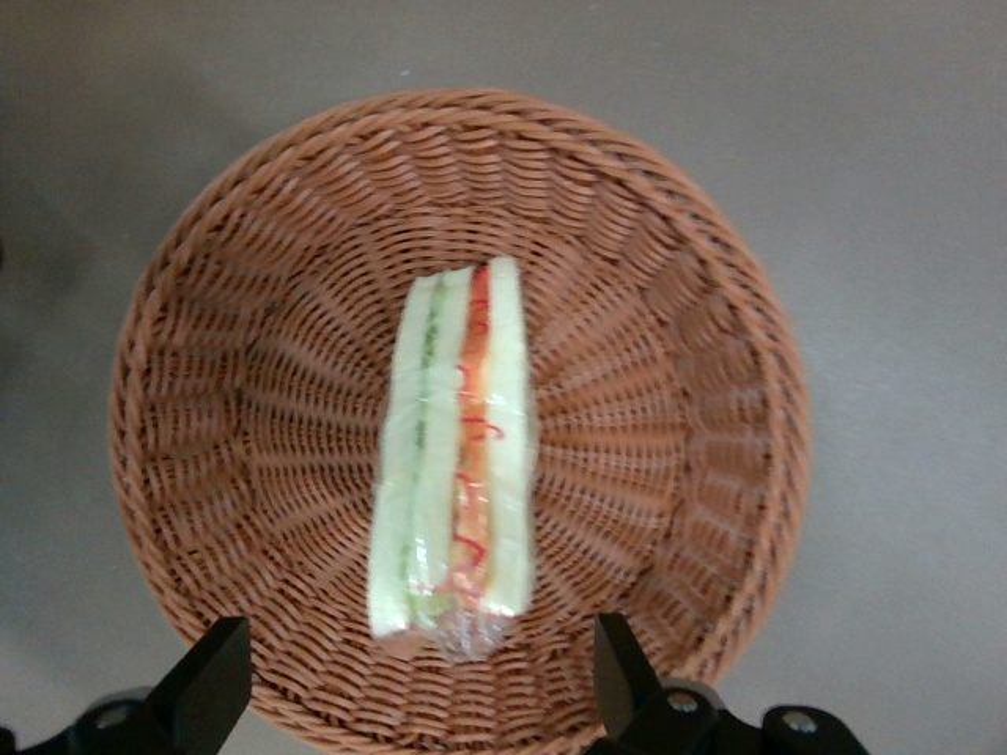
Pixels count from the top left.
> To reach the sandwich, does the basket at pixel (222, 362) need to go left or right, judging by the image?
Right.
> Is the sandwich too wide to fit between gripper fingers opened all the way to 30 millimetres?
Yes.
